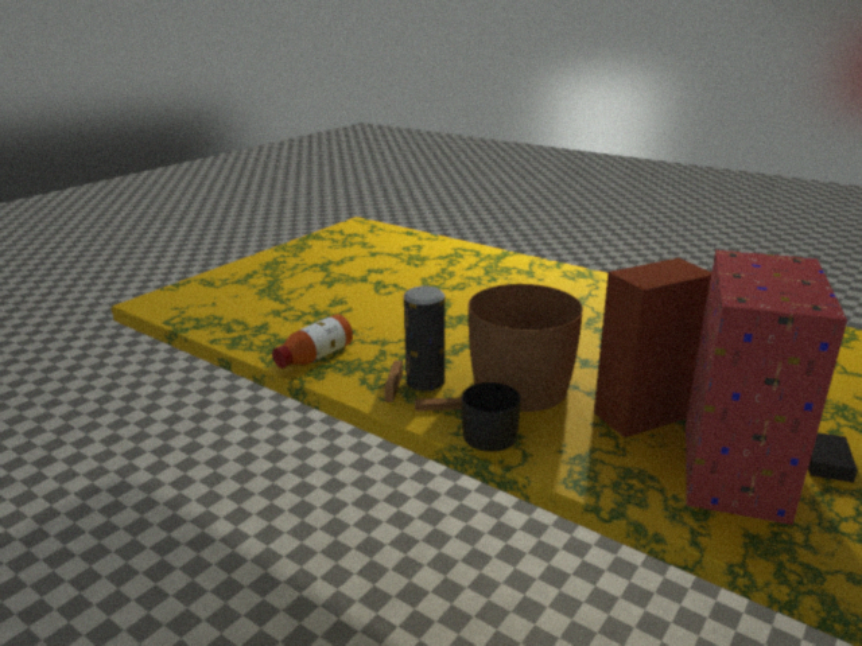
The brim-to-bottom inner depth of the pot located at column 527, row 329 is 0.117 meters.
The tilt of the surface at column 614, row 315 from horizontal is 90°.
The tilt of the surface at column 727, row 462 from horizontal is 90°.
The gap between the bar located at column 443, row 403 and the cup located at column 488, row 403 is 0.030 meters.
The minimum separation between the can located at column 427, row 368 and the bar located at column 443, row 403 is 0.029 meters.
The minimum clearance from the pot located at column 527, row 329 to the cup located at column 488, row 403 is 0.020 meters.
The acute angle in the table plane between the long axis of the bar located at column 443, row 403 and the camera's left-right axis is 4°.
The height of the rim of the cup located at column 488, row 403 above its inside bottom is 0.052 meters.
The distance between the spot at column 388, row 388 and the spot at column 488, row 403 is 0.132 meters.
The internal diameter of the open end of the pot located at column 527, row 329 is 0.142 meters.
